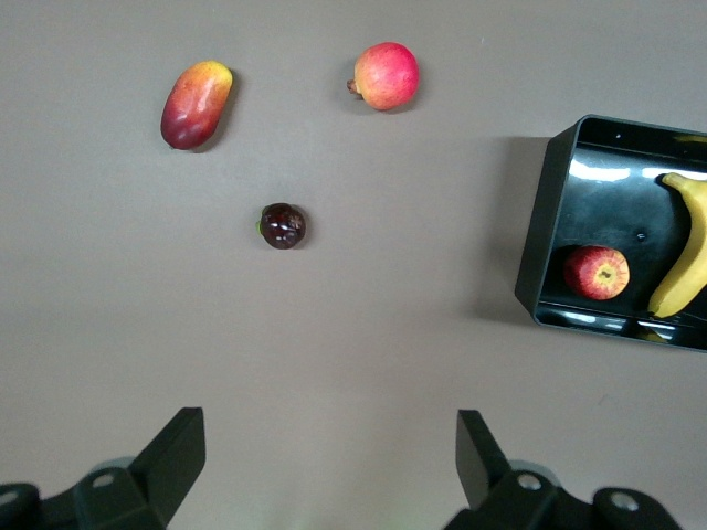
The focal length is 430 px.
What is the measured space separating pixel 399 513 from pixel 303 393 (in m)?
0.247

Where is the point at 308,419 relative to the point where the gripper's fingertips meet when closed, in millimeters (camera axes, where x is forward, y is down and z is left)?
(480, 163, 62)

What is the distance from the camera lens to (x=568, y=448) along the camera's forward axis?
0.635m

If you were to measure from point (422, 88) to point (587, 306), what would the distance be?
376 mm

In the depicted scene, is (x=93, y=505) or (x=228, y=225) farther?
(x=228, y=225)

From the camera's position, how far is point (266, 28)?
0.555m

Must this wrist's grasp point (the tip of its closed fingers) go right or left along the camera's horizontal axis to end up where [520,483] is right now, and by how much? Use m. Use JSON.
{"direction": "right", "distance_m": 0.050}

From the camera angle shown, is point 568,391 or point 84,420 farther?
point 84,420

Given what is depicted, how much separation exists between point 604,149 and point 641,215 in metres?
0.104

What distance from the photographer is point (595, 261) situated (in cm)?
52.1

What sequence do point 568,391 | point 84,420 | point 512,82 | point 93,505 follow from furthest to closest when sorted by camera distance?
point 84,420
point 568,391
point 512,82
point 93,505

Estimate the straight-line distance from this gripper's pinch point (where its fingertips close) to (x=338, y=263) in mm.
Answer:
444

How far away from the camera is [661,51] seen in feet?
1.776

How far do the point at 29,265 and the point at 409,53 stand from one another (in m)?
0.608

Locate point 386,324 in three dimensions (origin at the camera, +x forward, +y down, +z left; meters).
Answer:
(0.614, 0.078, -0.042)

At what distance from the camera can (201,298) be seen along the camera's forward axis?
0.619 m

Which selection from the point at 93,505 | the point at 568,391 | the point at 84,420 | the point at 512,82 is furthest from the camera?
the point at 84,420

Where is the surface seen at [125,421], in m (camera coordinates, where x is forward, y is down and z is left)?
(0.658, 0.235, 0.359)

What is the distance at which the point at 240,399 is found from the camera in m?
0.644

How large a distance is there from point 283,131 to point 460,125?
0.774 ft

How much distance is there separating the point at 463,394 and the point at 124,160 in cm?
58.6

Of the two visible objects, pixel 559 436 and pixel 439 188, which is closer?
pixel 439 188

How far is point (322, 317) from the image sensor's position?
2.023 ft

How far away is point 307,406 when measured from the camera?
0.641m

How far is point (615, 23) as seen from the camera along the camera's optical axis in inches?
21.19

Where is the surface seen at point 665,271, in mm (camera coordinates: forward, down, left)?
(585, 2, -425)

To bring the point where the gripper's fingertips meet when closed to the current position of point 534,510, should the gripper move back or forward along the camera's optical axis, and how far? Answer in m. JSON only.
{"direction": "back", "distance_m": 0.071}
